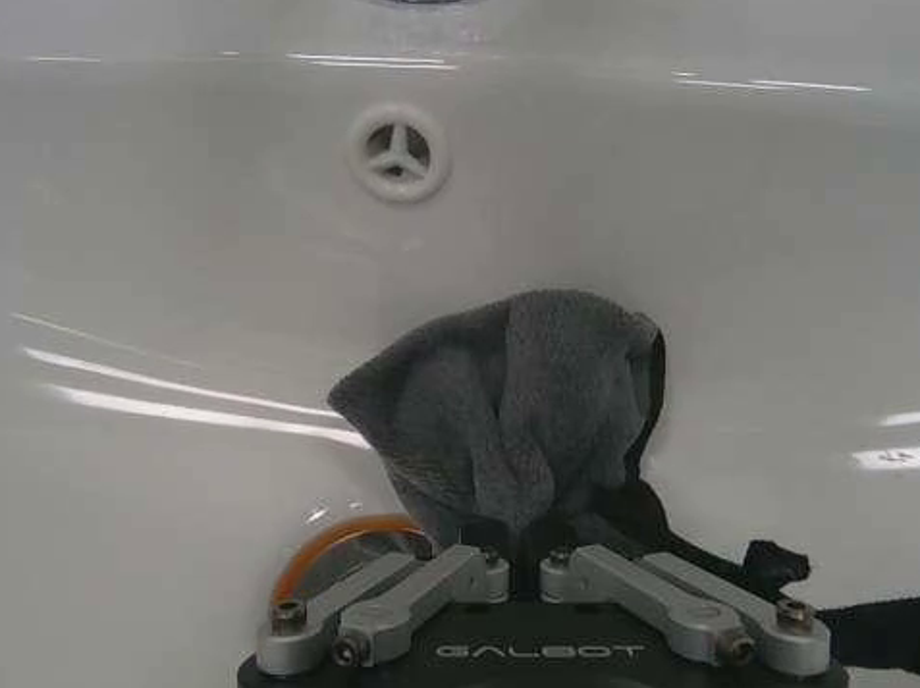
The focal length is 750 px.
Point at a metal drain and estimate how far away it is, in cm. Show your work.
Position in the image: (398, 147)
Opposite edges: (350, 153), (446, 153)
Size in the image = 446 − 350 = 96 px
True size ≈ 2.6 cm
Depth = focal length × true size / size in the image = 750 × 2.6 / 96 = 20.3 cm
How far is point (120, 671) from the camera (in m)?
0.22
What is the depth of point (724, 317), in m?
0.21
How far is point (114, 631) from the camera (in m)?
0.22
